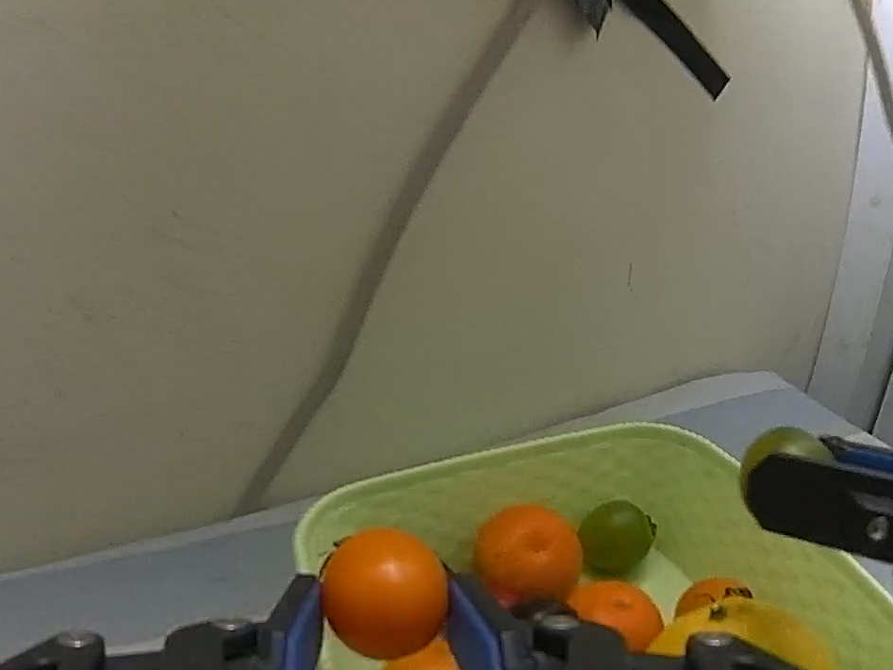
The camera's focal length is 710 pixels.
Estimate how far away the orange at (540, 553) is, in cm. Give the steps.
Physical size ~ 4.1 cm
Endpoints: (478, 532), (581, 567)
Apparent size = sqrt((581 - 478)**2 + (567 - 532)**2) = 109 px
Depth = focal length * physical size / apparent size = 710 * 4.1 / 109 = 26.7 cm
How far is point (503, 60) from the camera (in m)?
0.289
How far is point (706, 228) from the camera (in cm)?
38.0
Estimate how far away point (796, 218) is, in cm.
40.6
